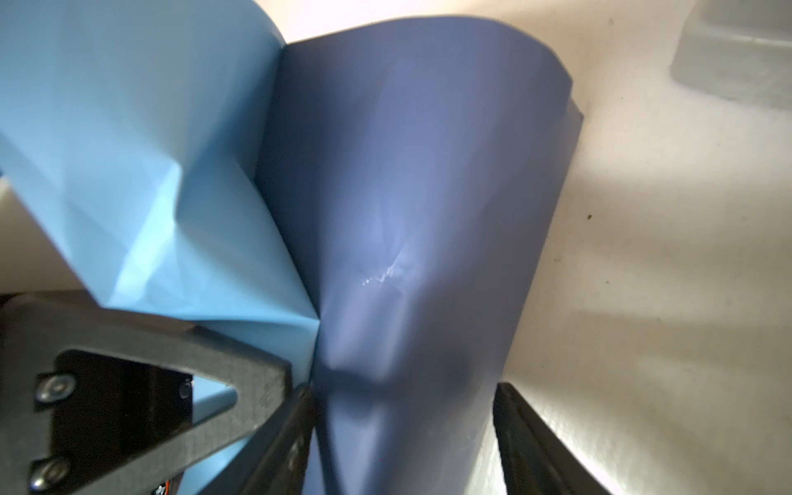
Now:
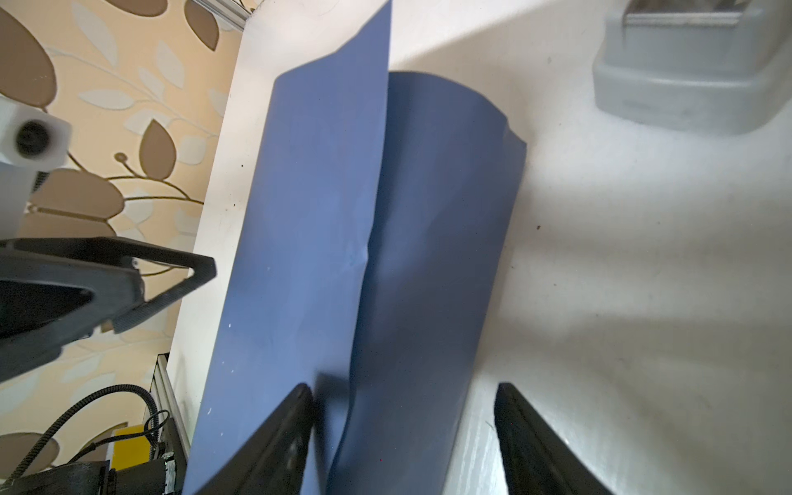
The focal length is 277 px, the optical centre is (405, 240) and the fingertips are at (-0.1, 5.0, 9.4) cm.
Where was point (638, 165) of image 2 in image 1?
[722, 149]
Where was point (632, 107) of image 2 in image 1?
[724, 78]
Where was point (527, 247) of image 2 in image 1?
[575, 239]
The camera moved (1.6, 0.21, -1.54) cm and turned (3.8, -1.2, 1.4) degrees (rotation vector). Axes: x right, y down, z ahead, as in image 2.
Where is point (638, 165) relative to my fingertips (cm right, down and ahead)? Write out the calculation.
Same point in image 1: (722, 149)
Lens distortion: small
Without the rotation = (722, 149) rotated by (-3.8, 1.2, -1.4) degrees = (727, 159)
Shift in x = 727 - 638 = 89 px
Pixels from centre = 727 - 405 = 322 px
Depth = (focal length * move right - pixels from centre * move ahead) / shift = (277 * 1.6 - 322 * (-1.54)) / 89 = (443.2 - (-495.88)) / 89 = 939.08 / 89 = 10.6 cm
Right of the camera ≈ 8.9 cm
Down from the camera ≈ -2.7 cm
From the fingertips = (right, down, depth) - fingertips = (8.9, -2.7, 10.6) - (-0.1, 5.0, 9.4) = (9.0, -7.7, 1.2) cm
Between the fingers? no
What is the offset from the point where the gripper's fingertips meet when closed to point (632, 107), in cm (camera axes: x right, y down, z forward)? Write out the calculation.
Same point in image 1: (724, 78)
Lens distortion: small
Without the rotation = (724, 78) rotated by (-3.8, 1.2, -1.4) degrees = (722, 91)
Shift in x = 722 - 632 = 90 px
Pixels from centre = 722 - 405 = 317 px
Depth = (focal length * move right - pixels from centre * move ahead) / shift = (277 * 1.6 - 317 * (-1.54)) / 90 = (443.2 - (-488.18)) / 90 = 931.38 / 90 = 10.3 cm
Right of the camera ≈ 8.4 cm
Down from the camera ≈ -4.7 cm
From the fingertips = (right, down, depth) - fingertips = (8.4, -4.7, 10.3) - (-0.1, 5.0, 9.4) = (8.5, -9.7, 0.9) cm
Between the fingers? no
